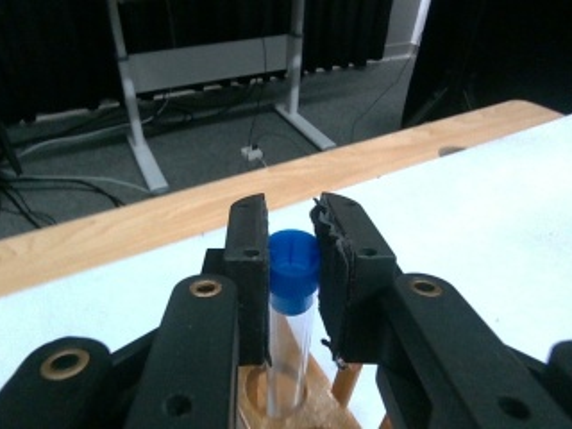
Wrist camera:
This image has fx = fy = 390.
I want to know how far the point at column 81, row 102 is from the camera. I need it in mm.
about 1860 mm
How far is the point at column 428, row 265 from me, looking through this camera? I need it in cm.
about 32.6 cm
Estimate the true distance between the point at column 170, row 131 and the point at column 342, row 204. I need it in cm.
about 182.0 cm
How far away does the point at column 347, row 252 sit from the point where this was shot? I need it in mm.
about 79 mm
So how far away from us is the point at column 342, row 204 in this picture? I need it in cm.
about 9.7 cm
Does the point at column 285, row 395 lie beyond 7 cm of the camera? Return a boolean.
true
